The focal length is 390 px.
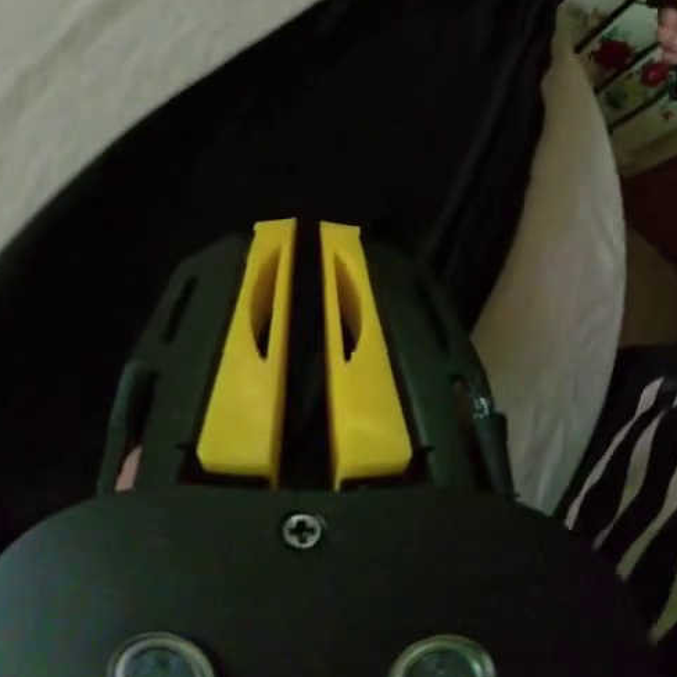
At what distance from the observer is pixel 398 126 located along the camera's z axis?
298 mm

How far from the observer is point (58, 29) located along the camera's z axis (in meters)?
0.219

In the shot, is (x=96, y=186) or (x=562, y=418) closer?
(x=96, y=186)

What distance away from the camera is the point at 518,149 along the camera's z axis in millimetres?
328

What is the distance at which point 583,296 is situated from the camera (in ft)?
1.170

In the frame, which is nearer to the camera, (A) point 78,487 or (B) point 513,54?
(A) point 78,487

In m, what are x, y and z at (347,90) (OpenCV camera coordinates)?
(0.011, -0.208, 0.287)

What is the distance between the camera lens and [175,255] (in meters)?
0.258

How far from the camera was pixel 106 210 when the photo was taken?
239 mm

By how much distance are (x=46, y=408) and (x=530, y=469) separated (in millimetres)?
398

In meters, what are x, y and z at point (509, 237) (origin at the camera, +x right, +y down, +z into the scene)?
(0.155, -0.083, 0.325)

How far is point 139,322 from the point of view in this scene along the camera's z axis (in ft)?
0.835

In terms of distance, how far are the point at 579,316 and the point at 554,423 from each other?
4.18 inches

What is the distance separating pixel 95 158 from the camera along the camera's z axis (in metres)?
0.232

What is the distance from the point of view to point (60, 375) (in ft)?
0.783

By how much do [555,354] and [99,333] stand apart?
0.384 meters

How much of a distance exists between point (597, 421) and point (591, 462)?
43mm

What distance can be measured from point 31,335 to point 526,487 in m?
0.424

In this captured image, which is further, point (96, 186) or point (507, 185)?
point (507, 185)

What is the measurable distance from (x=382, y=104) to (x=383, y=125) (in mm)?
22

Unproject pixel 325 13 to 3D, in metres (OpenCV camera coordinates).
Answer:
(-0.008, -0.298, 0.278)
